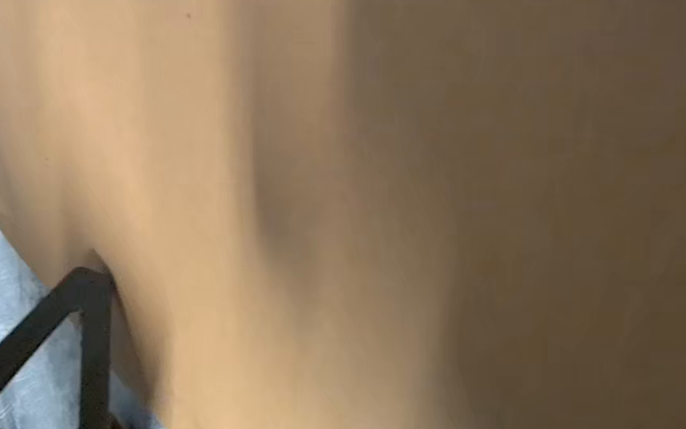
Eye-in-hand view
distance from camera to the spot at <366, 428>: 12.8 cm
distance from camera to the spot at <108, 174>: 18.5 cm
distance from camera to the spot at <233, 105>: 12.2 cm
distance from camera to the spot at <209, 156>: 13.6 cm
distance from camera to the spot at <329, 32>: 9.6 cm
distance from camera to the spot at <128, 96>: 15.5 cm
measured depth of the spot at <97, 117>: 17.5 cm
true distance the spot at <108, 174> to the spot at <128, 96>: 3.9 cm
